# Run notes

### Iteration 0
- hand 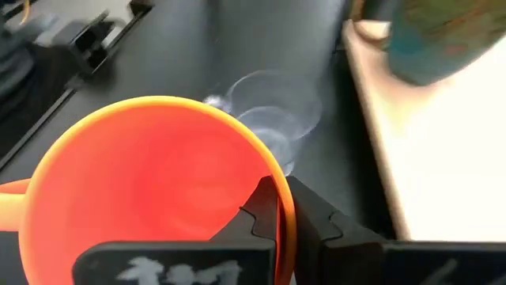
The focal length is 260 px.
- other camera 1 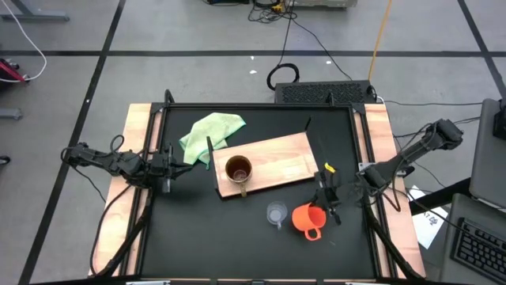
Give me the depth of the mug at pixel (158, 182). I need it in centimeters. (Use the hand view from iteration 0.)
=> Around 12.6 cm.

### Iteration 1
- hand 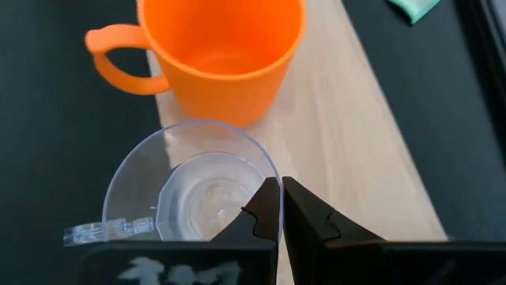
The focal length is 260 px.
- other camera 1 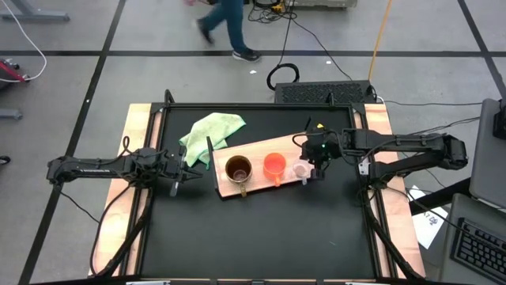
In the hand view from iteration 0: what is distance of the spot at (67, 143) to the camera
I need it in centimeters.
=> 8.4 cm or so.
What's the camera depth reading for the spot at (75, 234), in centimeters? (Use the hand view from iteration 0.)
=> Close to 9.6 cm.

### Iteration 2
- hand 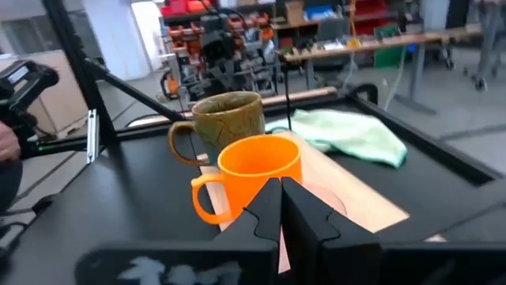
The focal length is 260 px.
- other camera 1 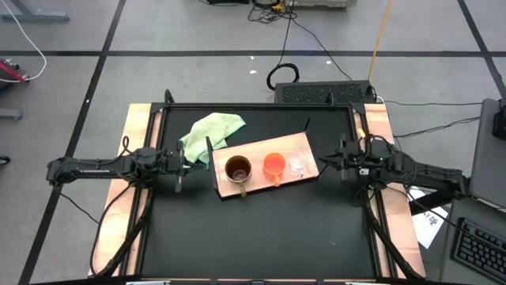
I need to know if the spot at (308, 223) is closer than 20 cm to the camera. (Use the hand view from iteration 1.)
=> Yes.
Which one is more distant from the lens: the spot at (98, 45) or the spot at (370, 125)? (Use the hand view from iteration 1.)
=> My answer is the spot at (370, 125).
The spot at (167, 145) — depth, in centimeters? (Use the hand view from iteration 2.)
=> Approximately 63.1 cm.
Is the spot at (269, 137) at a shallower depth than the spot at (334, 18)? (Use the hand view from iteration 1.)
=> Yes.
